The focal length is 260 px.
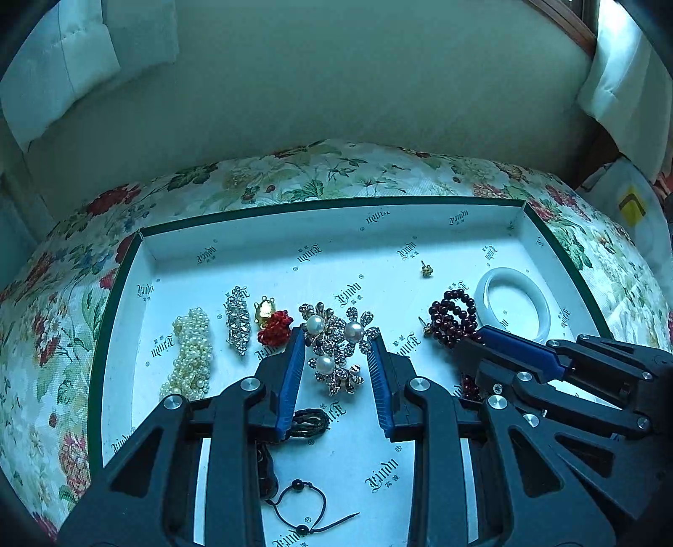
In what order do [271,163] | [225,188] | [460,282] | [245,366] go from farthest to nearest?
[271,163] > [225,188] > [460,282] > [245,366]

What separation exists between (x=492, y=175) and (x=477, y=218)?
20.5cm

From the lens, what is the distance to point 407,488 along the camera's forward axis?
0.302ft

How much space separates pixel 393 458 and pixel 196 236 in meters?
0.183

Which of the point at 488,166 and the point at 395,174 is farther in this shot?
the point at 488,166

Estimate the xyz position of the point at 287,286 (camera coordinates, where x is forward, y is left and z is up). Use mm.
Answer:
(165, 31, -10)

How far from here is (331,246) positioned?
0.609 ft

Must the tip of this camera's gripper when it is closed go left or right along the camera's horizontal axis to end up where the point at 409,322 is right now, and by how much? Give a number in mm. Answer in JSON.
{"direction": "right", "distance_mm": 45}

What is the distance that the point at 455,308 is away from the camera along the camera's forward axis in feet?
0.462

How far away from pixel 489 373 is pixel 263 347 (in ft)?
0.389

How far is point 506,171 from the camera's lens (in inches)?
13.55

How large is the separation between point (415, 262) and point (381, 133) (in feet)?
0.961

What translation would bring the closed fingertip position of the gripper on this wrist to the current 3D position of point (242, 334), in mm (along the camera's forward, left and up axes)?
(6, 53, 0)

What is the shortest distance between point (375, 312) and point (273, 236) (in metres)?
0.086

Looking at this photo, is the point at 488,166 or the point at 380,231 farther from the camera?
the point at 488,166

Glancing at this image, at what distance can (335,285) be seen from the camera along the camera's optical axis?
167 mm

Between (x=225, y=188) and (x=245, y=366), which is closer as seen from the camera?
(x=245, y=366)

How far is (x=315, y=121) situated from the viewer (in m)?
0.341

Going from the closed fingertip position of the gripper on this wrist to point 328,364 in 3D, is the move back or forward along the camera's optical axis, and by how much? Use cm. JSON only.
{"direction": "back", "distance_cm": 1.9}

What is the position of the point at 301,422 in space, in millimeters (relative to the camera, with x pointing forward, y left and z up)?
(110, 17, -73)

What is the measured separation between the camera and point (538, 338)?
137 millimetres

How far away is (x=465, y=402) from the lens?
0.230 ft

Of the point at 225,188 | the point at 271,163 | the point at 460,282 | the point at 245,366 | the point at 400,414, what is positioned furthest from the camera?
the point at 271,163

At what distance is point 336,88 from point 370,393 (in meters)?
0.374

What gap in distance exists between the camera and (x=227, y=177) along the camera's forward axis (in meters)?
0.277

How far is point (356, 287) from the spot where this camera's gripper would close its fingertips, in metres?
0.046

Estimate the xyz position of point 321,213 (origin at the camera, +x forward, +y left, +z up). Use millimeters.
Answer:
(170, 10, 39)
